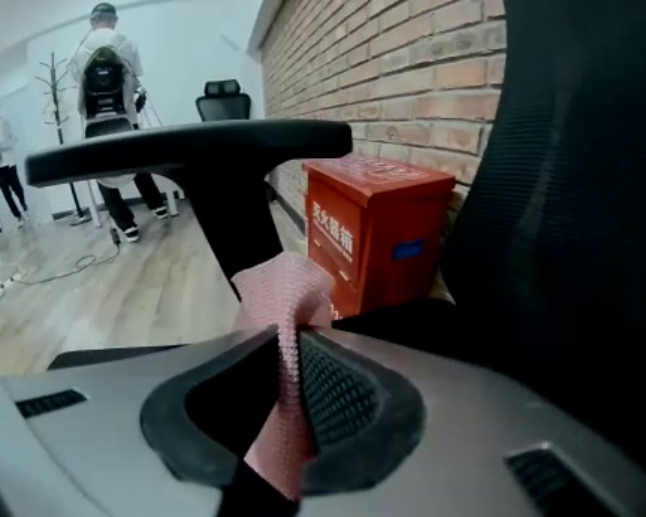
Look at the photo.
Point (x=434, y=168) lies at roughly 435 mm from the camera.
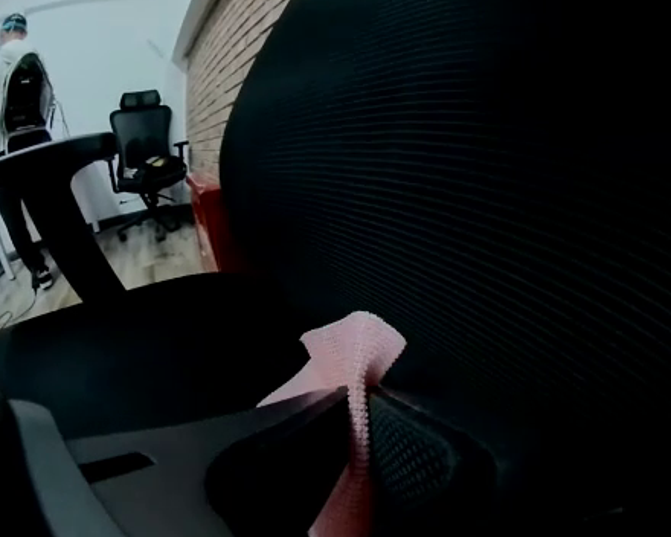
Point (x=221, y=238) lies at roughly 416 mm from the camera.
